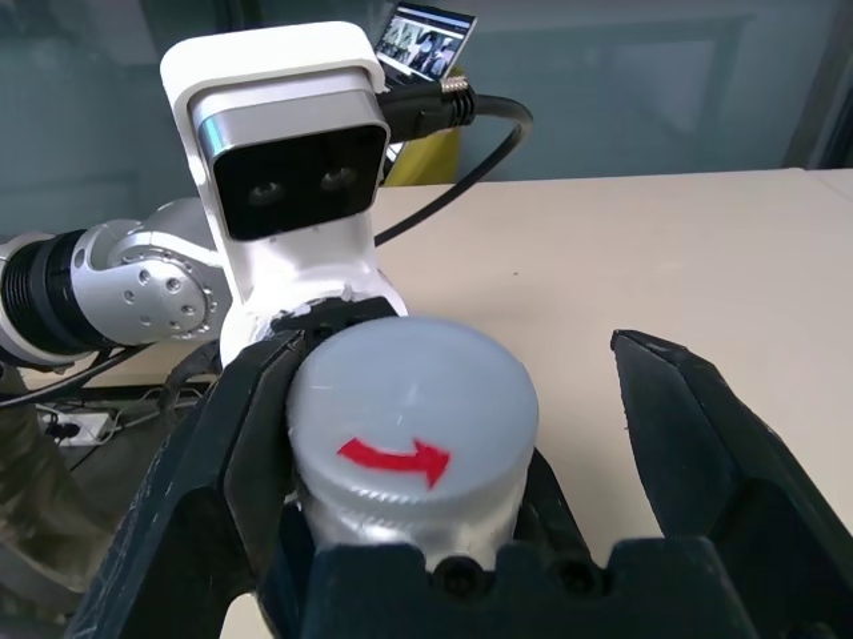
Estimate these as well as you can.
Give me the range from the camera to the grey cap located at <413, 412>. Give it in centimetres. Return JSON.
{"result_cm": 10.2}
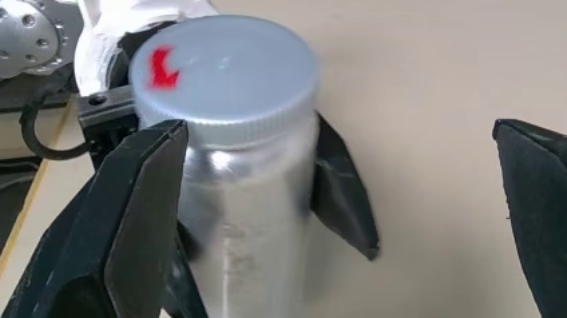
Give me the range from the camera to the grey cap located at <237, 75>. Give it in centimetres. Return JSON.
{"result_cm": 14.6}
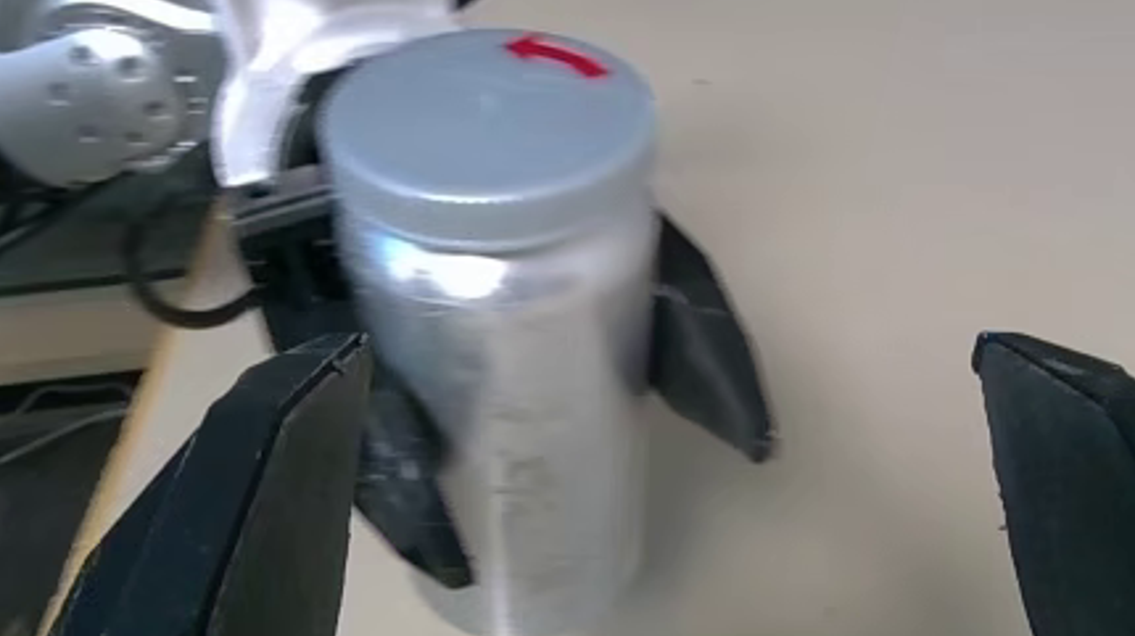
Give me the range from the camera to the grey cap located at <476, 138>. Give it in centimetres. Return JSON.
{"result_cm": 15.0}
